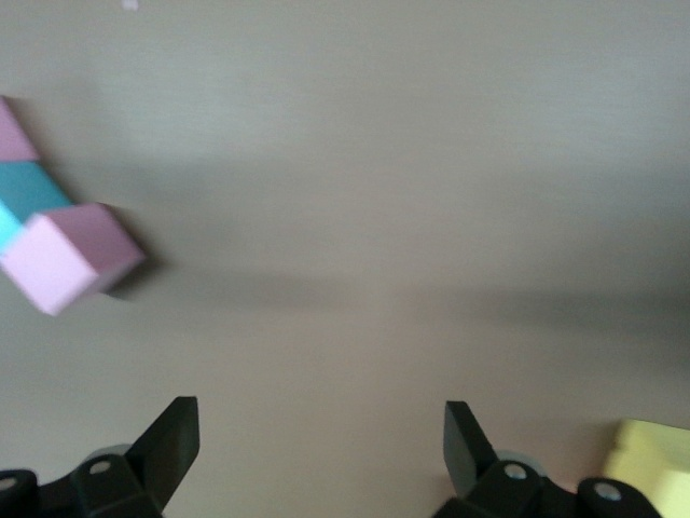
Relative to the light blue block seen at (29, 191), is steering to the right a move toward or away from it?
away from
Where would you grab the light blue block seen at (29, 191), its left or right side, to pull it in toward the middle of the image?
right
